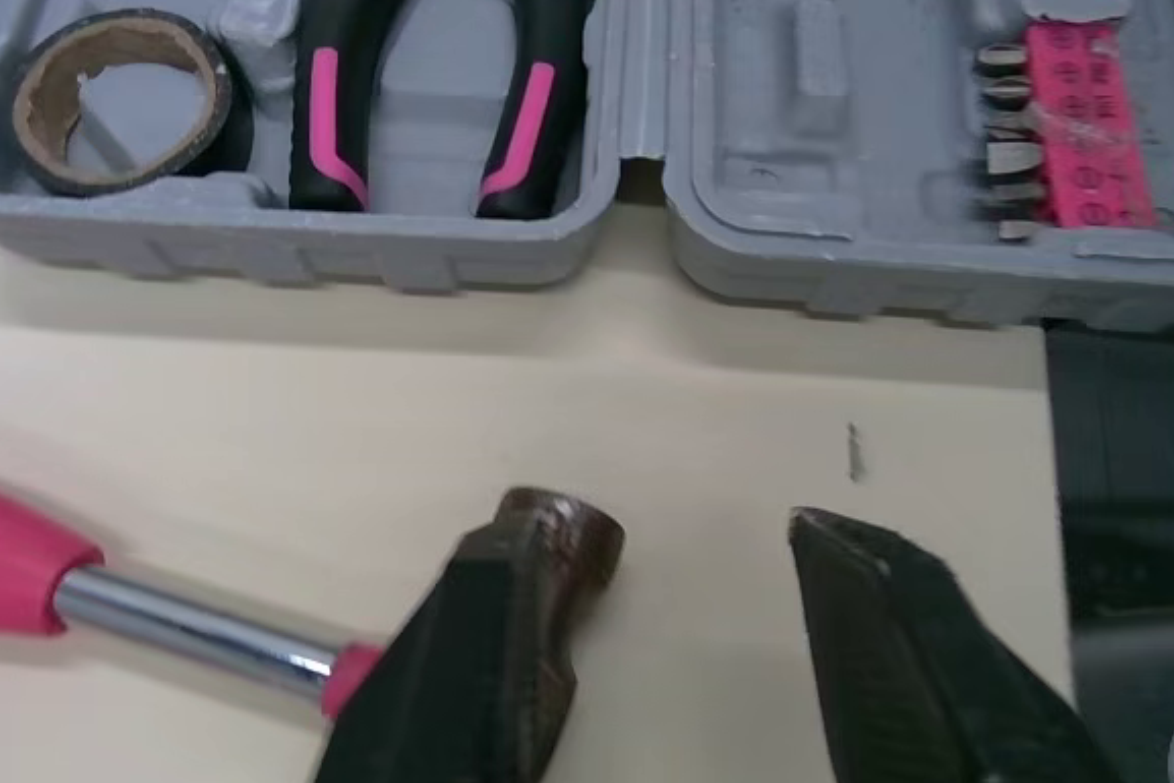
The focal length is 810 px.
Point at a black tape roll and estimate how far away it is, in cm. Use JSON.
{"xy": [121, 37], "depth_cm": 14.8}
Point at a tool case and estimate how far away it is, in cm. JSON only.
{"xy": [804, 96], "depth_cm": 14.8}
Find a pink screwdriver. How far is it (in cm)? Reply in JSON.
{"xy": [25, 576], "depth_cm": 12.0}
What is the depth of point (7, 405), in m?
0.14
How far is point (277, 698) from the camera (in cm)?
12.6
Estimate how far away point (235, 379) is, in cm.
14.4
